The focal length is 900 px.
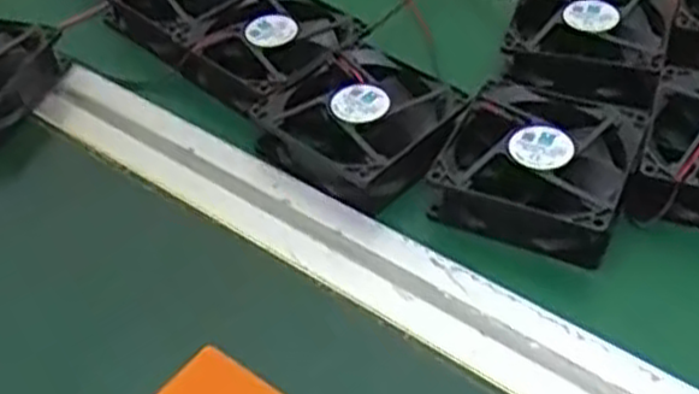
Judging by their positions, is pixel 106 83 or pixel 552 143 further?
pixel 106 83

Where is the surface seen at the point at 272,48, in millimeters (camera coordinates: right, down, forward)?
(-42, -80, 483)

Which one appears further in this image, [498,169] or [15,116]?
[15,116]

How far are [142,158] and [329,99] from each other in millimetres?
100

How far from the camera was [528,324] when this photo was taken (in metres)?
0.37

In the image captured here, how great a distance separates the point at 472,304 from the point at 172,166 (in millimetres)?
169

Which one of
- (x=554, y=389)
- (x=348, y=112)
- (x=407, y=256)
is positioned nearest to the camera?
(x=554, y=389)

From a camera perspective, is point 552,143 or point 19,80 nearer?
point 552,143

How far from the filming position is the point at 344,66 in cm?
46.3

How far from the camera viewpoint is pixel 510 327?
0.37 m

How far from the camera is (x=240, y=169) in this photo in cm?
44.4

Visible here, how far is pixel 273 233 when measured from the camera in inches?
16.63

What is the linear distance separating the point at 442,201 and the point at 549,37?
0.12m

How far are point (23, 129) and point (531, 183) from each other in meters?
0.27

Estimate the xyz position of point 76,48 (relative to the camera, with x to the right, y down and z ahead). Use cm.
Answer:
(-16.0, -8.7, 52.1)

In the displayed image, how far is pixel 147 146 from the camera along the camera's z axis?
0.46 m

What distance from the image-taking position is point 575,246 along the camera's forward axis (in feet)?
1.28

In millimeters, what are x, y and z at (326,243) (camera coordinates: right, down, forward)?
(-10, 21, 408)

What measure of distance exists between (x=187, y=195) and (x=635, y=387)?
0.724 ft

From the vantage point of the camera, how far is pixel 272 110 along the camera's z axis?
444mm

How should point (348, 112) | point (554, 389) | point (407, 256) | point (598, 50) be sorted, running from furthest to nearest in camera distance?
point (598, 50) > point (348, 112) > point (407, 256) > point (554, 389)

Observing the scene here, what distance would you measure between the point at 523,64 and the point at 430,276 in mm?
144

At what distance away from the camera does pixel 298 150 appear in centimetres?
43.2
